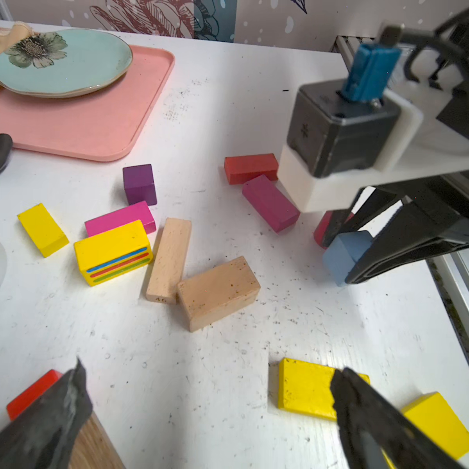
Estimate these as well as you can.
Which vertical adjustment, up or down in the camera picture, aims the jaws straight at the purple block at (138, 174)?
Up

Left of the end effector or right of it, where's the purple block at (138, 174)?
Left

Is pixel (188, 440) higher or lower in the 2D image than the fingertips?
Lower

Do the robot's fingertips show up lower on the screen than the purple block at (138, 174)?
Yes

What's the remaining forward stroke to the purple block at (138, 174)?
7.8 in

